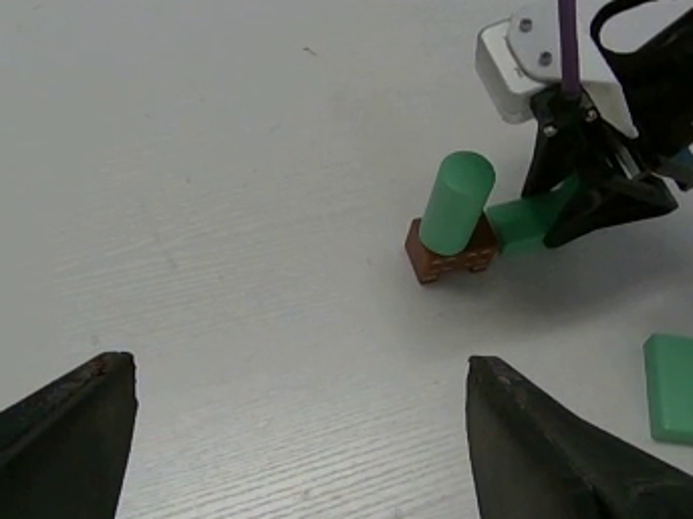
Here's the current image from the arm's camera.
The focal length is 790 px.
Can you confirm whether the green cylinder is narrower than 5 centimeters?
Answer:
yes
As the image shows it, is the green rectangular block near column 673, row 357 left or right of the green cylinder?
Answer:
right
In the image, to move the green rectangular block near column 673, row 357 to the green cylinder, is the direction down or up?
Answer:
up
